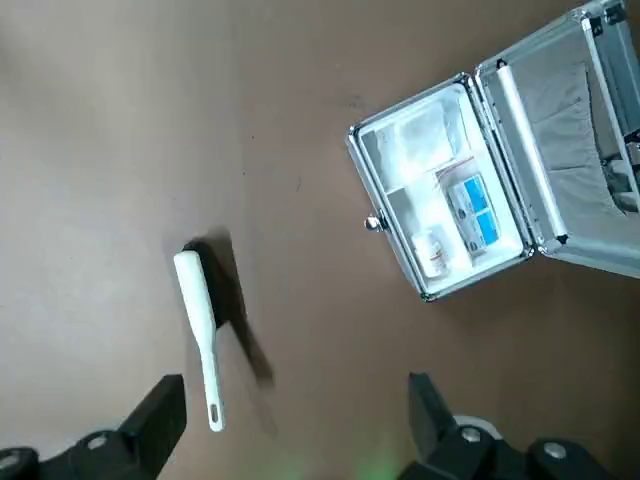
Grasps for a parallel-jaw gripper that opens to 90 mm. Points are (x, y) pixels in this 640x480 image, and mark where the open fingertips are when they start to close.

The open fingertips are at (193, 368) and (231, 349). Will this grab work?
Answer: Yes

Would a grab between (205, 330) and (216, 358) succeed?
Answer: No

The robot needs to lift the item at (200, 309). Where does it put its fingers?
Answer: [[188, 336], [231, 328]]

